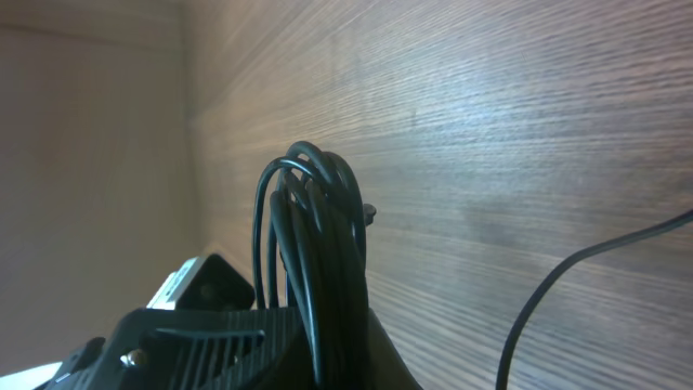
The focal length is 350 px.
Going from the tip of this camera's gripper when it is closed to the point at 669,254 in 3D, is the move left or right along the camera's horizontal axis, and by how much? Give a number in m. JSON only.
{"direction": "right", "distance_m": 0.143}

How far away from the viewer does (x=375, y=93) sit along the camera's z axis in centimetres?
29.6

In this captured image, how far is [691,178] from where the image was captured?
14.5cm

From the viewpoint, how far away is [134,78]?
0.780m

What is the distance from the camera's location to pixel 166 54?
812 mm

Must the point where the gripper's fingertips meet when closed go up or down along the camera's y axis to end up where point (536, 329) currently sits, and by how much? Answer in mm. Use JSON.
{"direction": "down", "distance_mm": 44}

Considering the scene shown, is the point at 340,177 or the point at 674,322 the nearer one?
the point at 340,177

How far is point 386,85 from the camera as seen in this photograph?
0.933 feet

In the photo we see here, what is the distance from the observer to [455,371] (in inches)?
10.07

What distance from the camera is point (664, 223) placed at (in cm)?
15.3

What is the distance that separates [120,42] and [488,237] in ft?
2.860

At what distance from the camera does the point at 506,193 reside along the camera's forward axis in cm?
21.1

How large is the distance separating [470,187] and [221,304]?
17.0 centimetres

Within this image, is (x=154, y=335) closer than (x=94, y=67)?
Yes

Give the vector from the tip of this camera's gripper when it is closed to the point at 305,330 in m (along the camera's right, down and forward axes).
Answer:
(-0.008, -0.006, -0.020)

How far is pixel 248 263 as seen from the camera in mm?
595

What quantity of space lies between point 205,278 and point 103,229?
2.324 ft

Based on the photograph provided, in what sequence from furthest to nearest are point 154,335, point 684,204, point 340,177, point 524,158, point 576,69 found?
point 524,158 > point 576,69 > point 684,204 > point 154,335 > point 340,177

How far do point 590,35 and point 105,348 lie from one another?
24.5 cm

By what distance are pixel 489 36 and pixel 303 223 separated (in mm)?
189

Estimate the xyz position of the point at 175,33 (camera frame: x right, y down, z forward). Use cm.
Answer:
(-39.2, -37.8, 81.8)

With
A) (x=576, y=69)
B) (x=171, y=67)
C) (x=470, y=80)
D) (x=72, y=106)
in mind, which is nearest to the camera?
(x=576, y=69)

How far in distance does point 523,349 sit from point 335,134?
238 millimetres

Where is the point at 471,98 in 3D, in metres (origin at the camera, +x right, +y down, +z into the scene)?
(0.082, -0.061, 0.223)

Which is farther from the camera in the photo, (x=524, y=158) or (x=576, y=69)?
(x=524, y=158)

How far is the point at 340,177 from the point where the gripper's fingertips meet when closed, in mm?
39

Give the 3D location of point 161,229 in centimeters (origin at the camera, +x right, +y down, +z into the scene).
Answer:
(-42.3, 8.2, 81.6)
